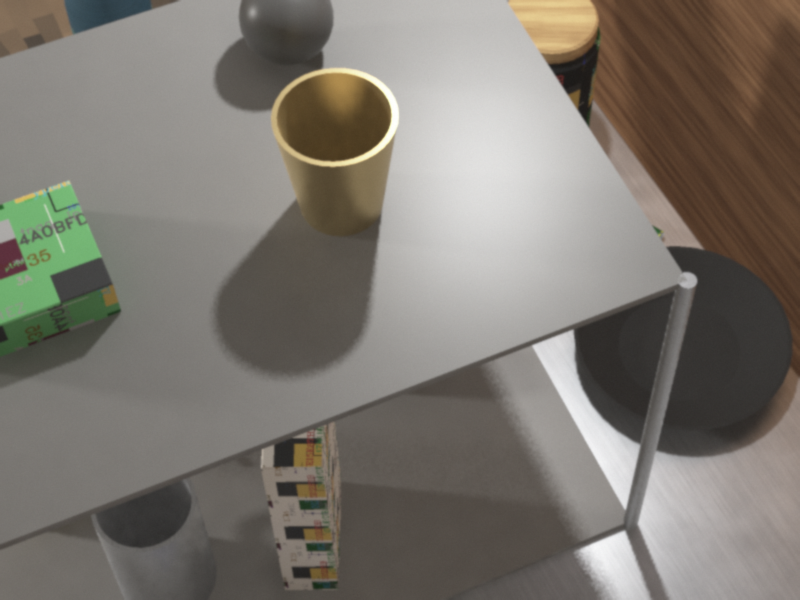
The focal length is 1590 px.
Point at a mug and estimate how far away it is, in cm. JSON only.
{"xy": [167, 561], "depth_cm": 102.0}
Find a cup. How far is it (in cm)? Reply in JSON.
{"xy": [335, 133], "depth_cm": 89.7}
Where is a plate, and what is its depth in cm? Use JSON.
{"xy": [714, 352], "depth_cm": 120.8}
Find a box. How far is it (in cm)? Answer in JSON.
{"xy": [305, 507], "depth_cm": 99.7}
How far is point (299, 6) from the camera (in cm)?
92.5
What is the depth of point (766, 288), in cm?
121.6
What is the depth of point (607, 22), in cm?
158.7
